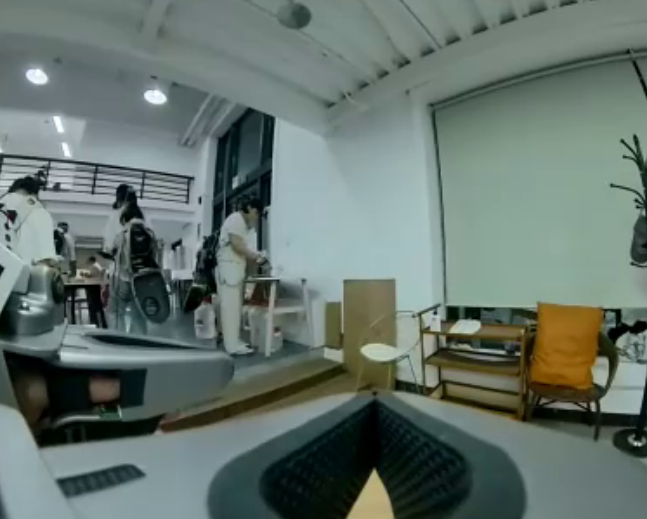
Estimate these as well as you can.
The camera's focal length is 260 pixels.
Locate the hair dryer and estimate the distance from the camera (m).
no hair dryer visible
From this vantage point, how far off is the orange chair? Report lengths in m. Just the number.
1.02
